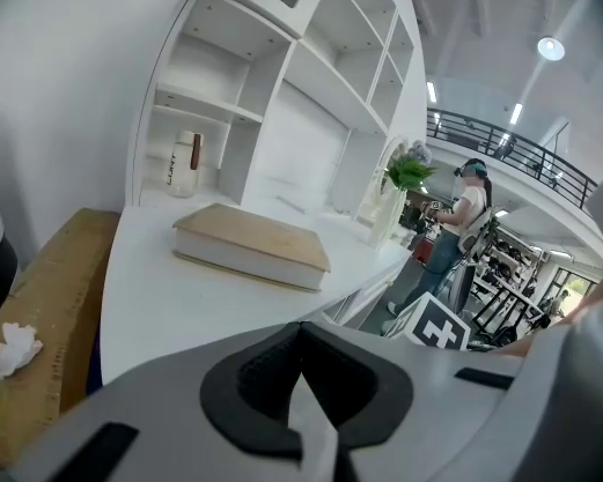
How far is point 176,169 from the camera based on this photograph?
33.0 cm

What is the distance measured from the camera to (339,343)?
0.079 m

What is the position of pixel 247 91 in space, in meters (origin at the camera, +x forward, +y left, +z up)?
(0.440, 0.169, 0.477)

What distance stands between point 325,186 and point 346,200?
157mm

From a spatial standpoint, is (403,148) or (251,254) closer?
(251,254)

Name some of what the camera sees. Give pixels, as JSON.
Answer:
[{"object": "person", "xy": [457, 224]}]

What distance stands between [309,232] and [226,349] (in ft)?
0.964

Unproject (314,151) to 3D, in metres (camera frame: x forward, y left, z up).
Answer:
(0.854, -0.069, 0.467)

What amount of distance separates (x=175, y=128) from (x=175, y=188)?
0.254m

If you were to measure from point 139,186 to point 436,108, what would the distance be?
5523 millimetres

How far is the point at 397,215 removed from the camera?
53.9 centimetres

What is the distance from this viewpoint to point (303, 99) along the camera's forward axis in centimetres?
65.9

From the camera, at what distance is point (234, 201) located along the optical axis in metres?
0.489

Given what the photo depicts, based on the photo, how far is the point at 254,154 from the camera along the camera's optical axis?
42.0 cm

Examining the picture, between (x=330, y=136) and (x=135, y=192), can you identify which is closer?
(x=135, y=192)

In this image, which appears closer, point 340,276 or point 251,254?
point 251,254

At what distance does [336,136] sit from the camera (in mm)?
903

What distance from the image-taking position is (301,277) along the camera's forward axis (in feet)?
0.786
